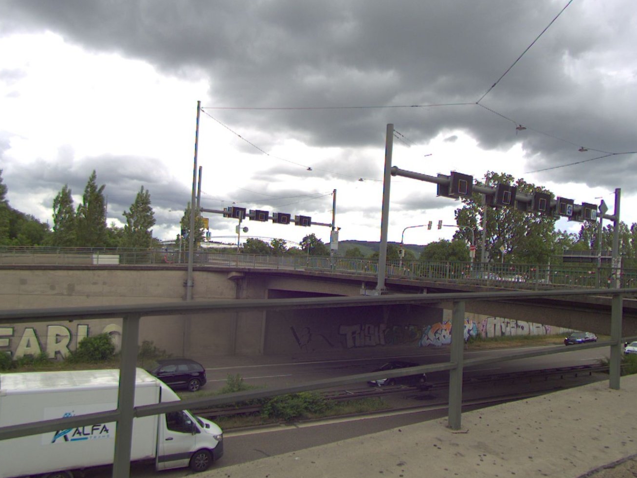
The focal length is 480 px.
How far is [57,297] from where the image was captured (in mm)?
29371

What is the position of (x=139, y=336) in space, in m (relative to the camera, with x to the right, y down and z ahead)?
(-12.57, 6.57, 32.34)

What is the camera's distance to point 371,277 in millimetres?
26257

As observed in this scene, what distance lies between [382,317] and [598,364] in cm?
1749

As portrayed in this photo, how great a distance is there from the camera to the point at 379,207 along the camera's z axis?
2556 centimetres

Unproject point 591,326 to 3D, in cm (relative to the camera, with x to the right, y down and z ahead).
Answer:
(1006, 314, 1877)

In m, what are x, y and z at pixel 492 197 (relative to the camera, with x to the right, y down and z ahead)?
(10.63, -2.45, 30.80)

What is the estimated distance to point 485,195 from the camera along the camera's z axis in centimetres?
3147

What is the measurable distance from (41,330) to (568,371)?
37.4 metres

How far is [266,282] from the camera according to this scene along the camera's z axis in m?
37.8

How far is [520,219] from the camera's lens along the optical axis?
3190 inches

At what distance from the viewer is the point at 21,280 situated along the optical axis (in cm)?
2821

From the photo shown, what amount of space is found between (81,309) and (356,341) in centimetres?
2387

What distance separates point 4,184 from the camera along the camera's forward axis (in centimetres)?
3722

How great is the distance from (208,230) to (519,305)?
39204 mm

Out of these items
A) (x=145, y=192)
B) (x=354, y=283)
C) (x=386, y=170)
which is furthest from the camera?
(x=145, y=192)

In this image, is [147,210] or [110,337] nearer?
[110,337]

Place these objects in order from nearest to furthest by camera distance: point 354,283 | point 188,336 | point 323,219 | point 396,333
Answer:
1. point 354,283
2. point 188,336
3. point 396,333
4. point 323,219

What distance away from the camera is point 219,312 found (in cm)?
3596

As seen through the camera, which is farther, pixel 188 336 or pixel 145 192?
pixel 145 192

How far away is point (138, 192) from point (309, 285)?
21.0m

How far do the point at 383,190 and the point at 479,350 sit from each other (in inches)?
1060

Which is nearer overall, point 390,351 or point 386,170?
point 386,170
